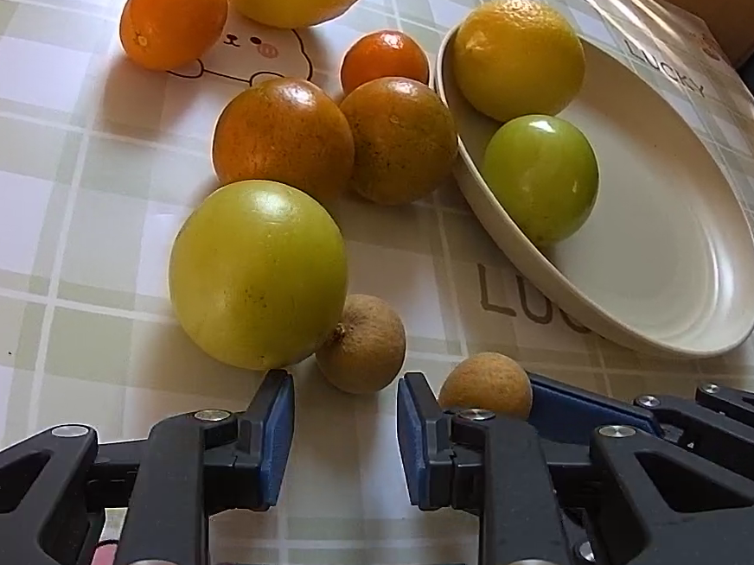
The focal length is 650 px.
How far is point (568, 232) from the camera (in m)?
0.23
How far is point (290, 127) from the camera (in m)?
0.18
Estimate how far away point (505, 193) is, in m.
0.22
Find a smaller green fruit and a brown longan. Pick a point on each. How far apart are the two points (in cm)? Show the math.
Smaller green fruit: pixel (539, 177), depth ≈ 21.7 cm
Brown longan: pixel (360, 344), depth ≈ 16.6 cm
Gap in the image plane ≈ 8.0 cm
Depth gap = 21.7 - 16.6 = 5.1 cm
Straight-line distance = √(gap in the image plane² + depth gap²) = √(8.0² + 5.1²) = 9.5 cm
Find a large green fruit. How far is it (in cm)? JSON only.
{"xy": [259, 273], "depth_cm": 13.4}
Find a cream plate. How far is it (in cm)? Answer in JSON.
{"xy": [685, 273], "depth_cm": 28.0}
